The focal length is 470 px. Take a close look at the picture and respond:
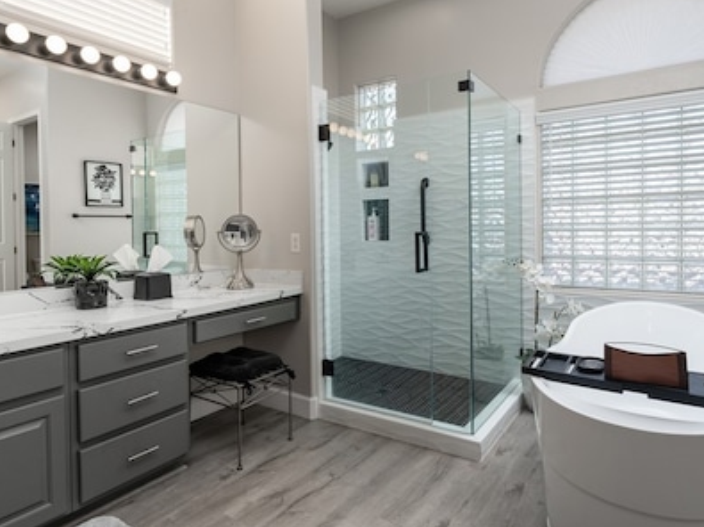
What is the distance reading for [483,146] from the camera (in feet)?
8.91

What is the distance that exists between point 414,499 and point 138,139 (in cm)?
247

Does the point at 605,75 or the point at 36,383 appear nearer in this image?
the point at 36,383

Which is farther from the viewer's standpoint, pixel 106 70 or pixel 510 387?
pixel 510 387

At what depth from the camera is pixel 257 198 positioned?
10.7 ft

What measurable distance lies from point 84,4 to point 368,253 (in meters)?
2.12

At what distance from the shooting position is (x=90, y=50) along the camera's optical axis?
251 centimetres

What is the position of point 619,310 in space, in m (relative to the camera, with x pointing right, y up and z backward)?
(1.44, -0.24, -2.50)

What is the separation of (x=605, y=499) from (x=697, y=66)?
8.32 feet

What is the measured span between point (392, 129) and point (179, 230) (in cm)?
149

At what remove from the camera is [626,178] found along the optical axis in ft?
9.79

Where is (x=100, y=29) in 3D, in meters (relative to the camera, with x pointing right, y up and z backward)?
(-1.39, 1.32, -2.56)

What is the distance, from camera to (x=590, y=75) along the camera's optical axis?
9.95 ft

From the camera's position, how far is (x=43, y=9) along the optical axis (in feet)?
7.67

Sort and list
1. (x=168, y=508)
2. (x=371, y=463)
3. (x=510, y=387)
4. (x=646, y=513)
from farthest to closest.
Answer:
1. (x=510, y=387)
2. (x=371, y=463)
3. (x=168, y=508)
4. (x=646, y=513)

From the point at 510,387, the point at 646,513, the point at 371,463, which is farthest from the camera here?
the point at 510,387

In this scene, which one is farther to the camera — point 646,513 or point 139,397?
point 139,397

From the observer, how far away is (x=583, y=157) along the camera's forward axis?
3.12 meters

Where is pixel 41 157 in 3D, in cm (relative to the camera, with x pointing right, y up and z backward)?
(-155, 54, -235)

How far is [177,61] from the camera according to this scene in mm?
2919

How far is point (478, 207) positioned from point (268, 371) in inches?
59.8

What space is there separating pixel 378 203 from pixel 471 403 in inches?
51.2

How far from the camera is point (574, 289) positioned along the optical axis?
3.22 m
